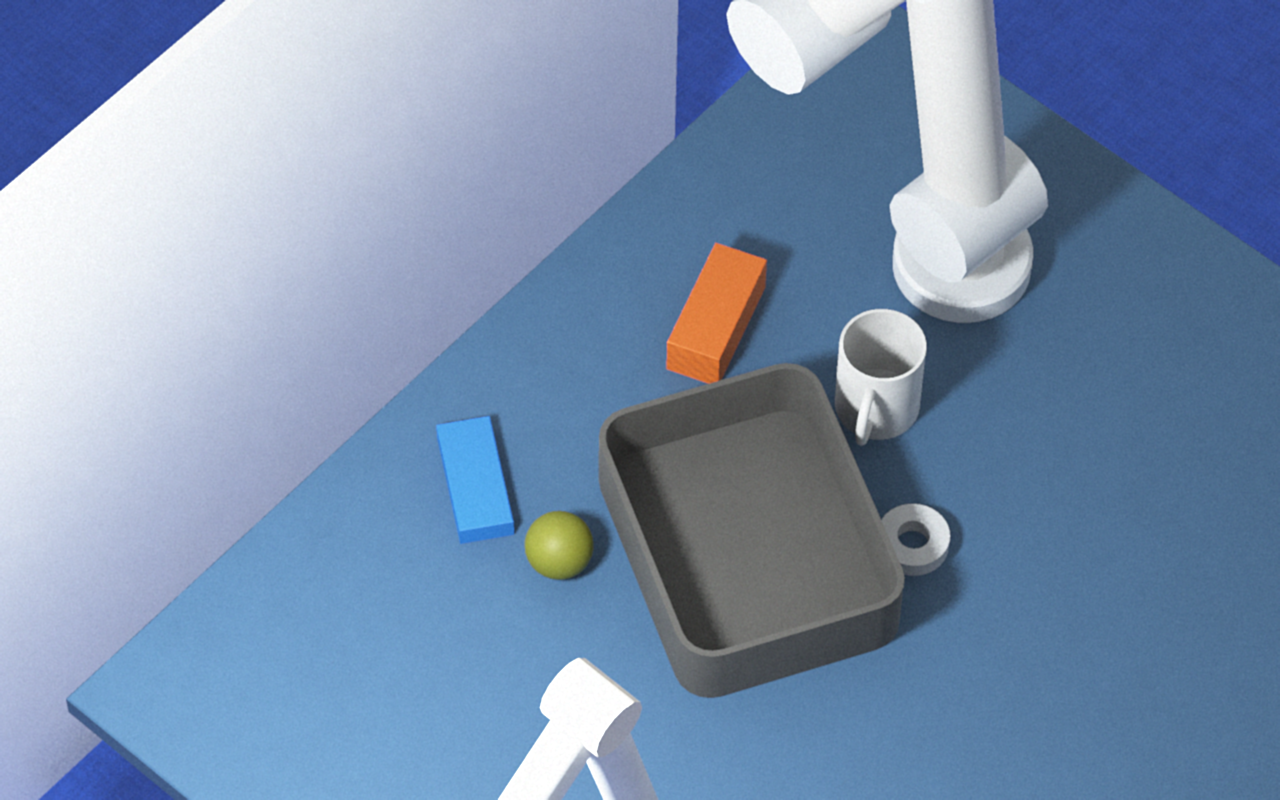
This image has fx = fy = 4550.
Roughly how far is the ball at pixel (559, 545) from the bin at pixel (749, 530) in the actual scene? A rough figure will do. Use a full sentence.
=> The bin at pixel (749, 530) lies at a distance from the ball at pixel (559, 545) of about 0.2 m.
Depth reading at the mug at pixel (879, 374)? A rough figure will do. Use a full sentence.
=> Along the camera's viewing axis, the mug at pixel (879, 374) is 4.5 m out.
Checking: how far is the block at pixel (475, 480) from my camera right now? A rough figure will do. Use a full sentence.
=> From the lens, the block at pixel (475, 480) is about 4.4 m away.
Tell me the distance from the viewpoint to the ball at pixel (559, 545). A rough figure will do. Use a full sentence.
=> The ball at pixel (559, 545) has a depth from the camera of 4.4 m.
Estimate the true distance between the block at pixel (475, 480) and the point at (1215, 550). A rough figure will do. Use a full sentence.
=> Taking depth into account, the block at pixel (475, 480) and the point at (1215, 550) are 0.7 m apart.
